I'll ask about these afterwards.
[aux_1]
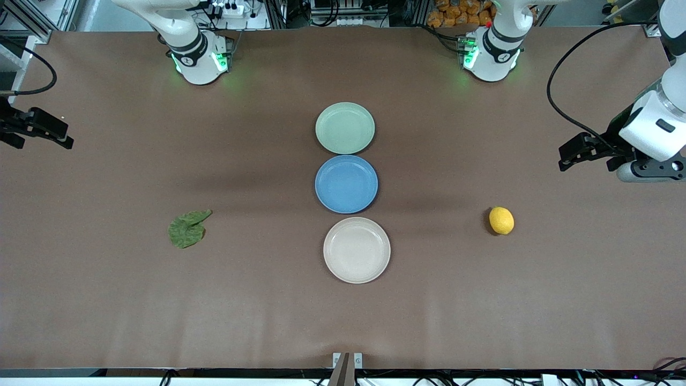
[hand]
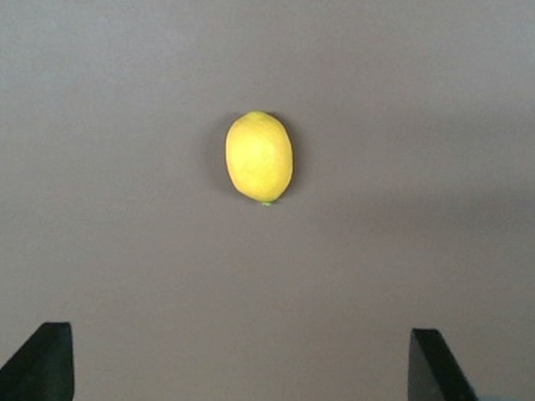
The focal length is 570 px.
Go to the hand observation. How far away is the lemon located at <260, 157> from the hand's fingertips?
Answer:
Distance from the fingertips to the lemon located at <260, 157>: 36.0 centimetres.
